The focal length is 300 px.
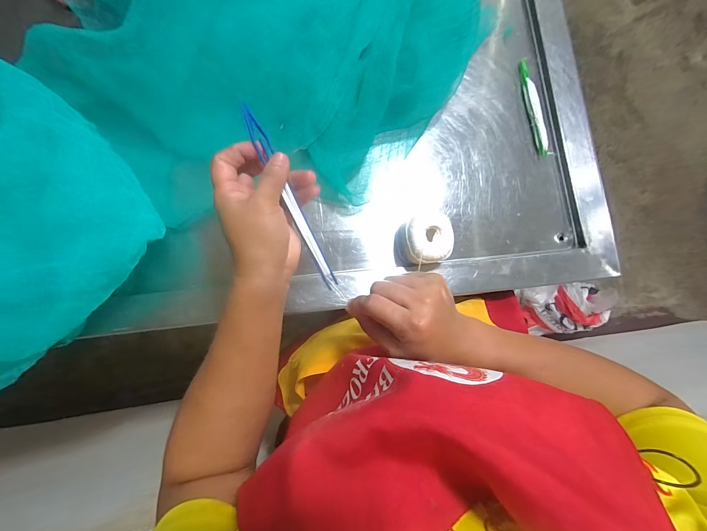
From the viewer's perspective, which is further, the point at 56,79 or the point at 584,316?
the point at 584,316

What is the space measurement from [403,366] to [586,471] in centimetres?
11.7

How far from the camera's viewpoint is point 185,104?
431mm

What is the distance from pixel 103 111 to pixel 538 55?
0.704 meters

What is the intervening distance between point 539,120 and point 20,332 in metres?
0.769

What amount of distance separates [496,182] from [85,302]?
1.936 ft

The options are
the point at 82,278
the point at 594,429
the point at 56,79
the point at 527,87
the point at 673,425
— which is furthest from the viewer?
the point at 527,87

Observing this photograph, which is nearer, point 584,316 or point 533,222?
point 533,222

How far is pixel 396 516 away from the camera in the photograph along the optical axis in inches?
6.81

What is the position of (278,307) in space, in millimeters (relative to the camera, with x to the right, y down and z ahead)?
(-69, 39, 278)

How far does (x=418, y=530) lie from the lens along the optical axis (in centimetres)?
16.9

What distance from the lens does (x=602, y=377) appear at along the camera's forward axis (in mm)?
292

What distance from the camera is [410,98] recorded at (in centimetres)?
44.8

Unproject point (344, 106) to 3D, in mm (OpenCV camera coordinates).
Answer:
(-14, -230, 434)

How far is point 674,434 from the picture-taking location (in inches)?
9.41

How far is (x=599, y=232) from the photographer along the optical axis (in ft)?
1.573

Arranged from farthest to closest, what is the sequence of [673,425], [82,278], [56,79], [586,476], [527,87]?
1. [527,87]
2. [56,79]
3. [82,278]
4. [673,425]
5. [586,476]

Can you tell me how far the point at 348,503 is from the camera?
0.176 m

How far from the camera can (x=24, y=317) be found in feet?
1.092

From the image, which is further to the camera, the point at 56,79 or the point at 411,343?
the point at 56,79

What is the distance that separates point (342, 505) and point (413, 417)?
0.066 metres

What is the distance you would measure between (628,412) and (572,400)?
12.2 cm

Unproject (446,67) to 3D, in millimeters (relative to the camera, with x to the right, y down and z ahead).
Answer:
(140, -298, 452)
